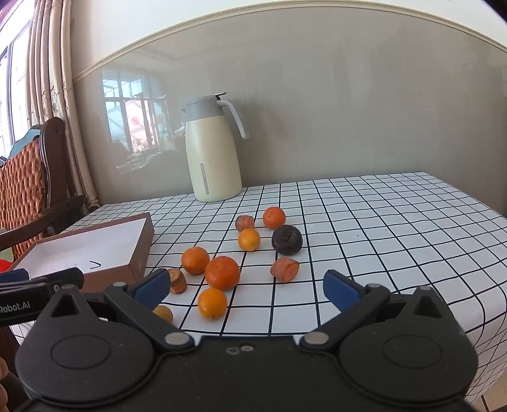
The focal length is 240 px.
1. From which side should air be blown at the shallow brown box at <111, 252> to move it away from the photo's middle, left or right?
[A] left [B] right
B
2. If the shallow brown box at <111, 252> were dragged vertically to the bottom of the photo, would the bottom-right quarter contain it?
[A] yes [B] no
B
